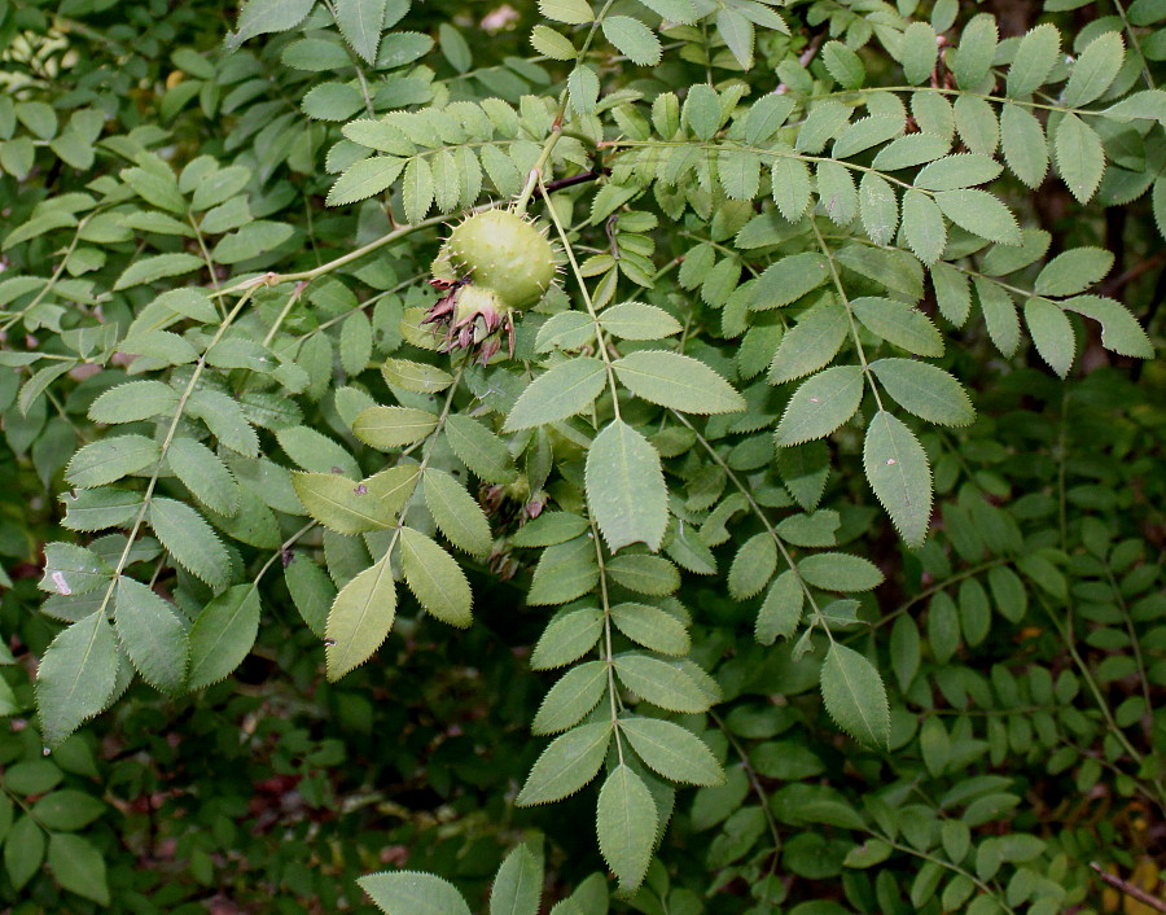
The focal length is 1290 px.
(1) Next: overall length of the thin stem at x=165, y=451. [centimetres]
Solution: 7.6
(2) At what distance from the camera does the thin stem at x=165, y=451 appear? [centimetres]
Solution: 25.6
(3) What's the distance between the green spiny fruit at x=502, y=257 and the thin stem at x=165, y=451? [centimetres]
Solution: 7.8
